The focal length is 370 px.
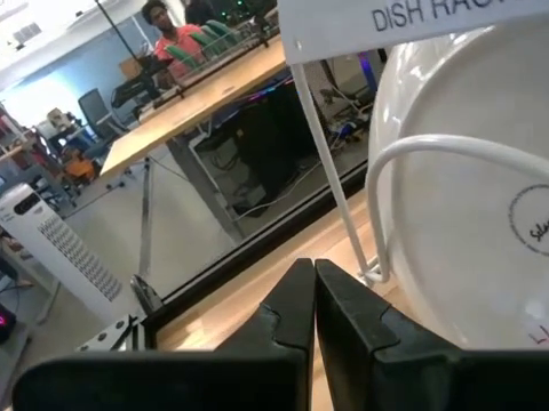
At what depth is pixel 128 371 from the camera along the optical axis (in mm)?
35

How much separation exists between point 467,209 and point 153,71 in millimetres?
2776

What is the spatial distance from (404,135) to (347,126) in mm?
2558

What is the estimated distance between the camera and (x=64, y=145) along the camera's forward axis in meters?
4.693

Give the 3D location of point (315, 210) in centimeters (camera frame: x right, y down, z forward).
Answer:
(4.2, 0.5, 38.5)

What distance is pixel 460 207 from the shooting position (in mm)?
139

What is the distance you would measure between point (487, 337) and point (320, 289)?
10.1 cm

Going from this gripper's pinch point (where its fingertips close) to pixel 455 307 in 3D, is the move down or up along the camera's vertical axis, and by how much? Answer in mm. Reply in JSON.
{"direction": "down", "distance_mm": 23}

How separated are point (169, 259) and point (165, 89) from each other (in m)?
1.163

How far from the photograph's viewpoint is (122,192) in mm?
4426

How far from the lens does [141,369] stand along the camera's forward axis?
3.5 cm

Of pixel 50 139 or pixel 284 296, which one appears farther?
pixel 50 139

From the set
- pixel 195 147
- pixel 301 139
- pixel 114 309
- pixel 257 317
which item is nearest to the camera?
pixel 257 317

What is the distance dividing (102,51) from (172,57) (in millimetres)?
2390

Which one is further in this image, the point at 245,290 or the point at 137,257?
the point at 137,257

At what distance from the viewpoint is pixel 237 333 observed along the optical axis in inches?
2.50

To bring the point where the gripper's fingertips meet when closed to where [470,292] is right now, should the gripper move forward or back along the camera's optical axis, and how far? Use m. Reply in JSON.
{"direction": "forward", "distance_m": 0.037}

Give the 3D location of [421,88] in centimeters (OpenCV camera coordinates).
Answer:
(5.1, -4.1, 12.7)

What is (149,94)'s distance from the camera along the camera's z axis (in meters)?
2.575

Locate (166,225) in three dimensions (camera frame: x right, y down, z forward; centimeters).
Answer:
(-87.0, 16.2, 299.4)

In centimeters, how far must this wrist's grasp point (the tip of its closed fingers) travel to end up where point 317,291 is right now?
2.4

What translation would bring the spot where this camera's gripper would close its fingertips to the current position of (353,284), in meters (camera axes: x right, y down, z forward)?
(0.007, -0.002, -0.024)

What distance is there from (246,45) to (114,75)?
279.3cm

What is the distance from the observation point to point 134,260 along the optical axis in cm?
273.8

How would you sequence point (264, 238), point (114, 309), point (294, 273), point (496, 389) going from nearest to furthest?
point (496, 389), point (294, 273), point (264, 238), point (114, 309)

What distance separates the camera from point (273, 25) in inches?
100.87
